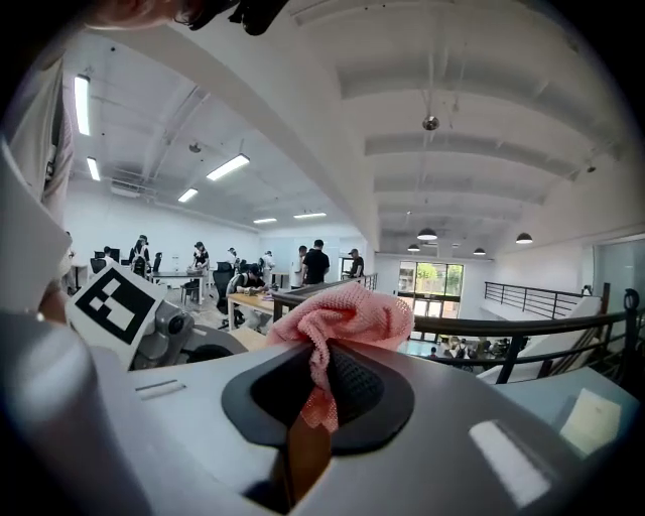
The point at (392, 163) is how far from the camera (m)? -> about 3.23 m
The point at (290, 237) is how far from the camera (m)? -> about 6.68 m
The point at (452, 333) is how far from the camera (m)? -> about 0.61 m
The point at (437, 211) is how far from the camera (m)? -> about 4.56 m
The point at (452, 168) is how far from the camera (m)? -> about 2.78 m
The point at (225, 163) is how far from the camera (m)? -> about 2.25 m
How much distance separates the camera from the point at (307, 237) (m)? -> about 6.43 m
